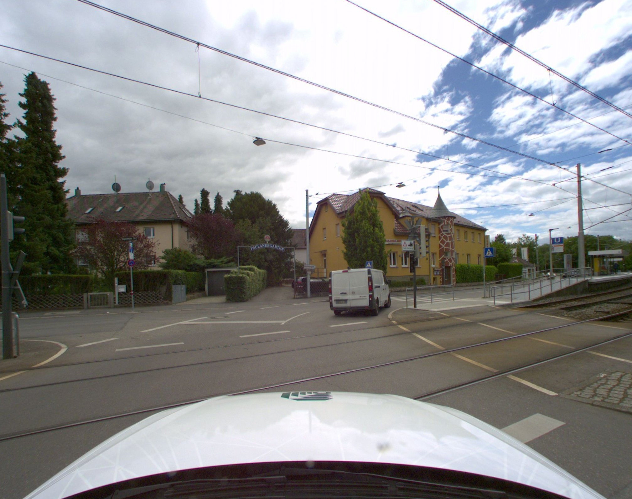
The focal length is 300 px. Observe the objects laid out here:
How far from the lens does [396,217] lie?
3273 cm

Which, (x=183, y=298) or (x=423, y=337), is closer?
(x=423, y=337)

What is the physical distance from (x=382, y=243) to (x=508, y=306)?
14.3 m

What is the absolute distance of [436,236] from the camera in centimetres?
3588

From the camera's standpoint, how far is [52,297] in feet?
55.4

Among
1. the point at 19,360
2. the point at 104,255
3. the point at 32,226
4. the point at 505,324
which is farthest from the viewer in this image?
the point at 104,255

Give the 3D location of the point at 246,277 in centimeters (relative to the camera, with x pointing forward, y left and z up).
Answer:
(2205, 517, -204)

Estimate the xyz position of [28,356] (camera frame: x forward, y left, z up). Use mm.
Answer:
(6165, 6256, -2285)

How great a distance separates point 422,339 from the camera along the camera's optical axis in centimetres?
730

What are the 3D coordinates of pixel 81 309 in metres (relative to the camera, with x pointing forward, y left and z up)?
(17.02, 13.77, -3.45)

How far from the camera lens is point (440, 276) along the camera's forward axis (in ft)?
118

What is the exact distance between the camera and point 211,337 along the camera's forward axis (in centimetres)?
819

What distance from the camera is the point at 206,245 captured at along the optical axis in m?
30.6

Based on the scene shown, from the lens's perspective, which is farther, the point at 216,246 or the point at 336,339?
the point at 216,246

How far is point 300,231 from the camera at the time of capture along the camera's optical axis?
221 ft

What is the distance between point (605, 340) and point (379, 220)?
83.4 ft

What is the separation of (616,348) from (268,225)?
3448cm

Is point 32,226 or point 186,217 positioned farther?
point 186,217

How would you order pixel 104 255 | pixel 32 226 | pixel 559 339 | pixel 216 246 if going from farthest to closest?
pixel 216 246 → pixel 104 255 → pixel 32 226 → pixel 559 339

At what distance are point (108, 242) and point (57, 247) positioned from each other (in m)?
3.46

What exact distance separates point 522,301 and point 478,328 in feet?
32.9

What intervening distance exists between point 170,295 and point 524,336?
19.2 metres

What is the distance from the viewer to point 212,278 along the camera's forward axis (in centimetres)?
2645
